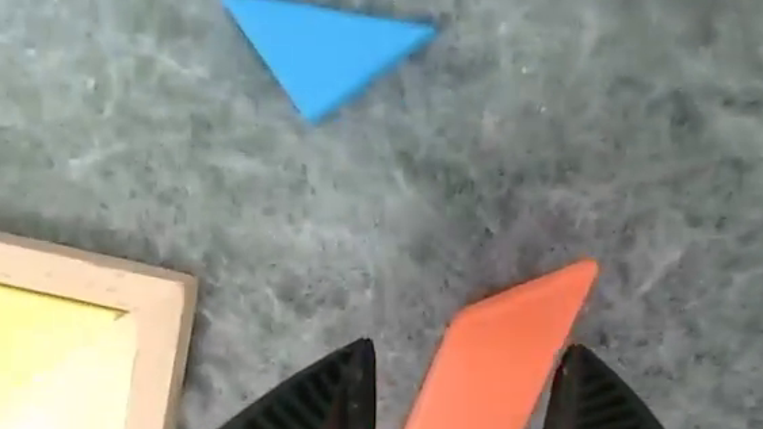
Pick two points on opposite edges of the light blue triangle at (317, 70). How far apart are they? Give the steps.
Actual span ≈ 2.4 cm
Endpoints: (309, 121), (328, 8)
Span in the image = √((328 - 309)² + (121 - 8)²) = 115 px
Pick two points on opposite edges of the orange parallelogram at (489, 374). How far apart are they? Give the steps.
Actual span ≈ 2.7 cm
Endpoints: (438, 350), (538, 398)
Span in the image = √((538 - 438)² + (398 - 350)²) = 111 px
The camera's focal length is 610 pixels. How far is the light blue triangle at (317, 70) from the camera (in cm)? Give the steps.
Depth = focal length · actual span / span in the image = 610 · 2.4 / 115 = 12.7 cm
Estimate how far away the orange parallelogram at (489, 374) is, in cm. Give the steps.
Depth = focal length · actual span / span in the image = 610 · 2.7 / 111 = 14.8 cm
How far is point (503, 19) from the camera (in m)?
0.14
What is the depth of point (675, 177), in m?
0.14
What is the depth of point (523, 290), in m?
0.14
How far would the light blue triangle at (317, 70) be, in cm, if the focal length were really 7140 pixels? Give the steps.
Depth = focal length · actual span / span in the image = 7140 · 2.4 / 115 = 149.0 cm
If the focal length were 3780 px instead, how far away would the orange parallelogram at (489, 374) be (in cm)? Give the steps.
Depth = focal length · actual span / span in the image = 3780 · 2.7 / 111 = 91.9 cm
